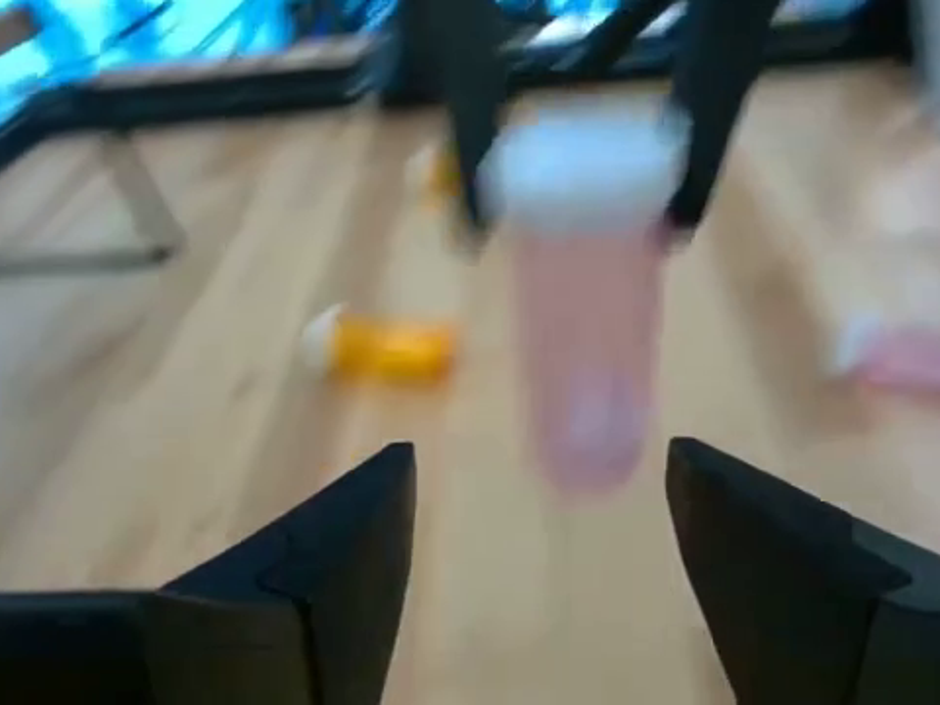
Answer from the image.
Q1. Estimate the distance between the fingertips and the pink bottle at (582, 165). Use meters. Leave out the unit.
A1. 0.053

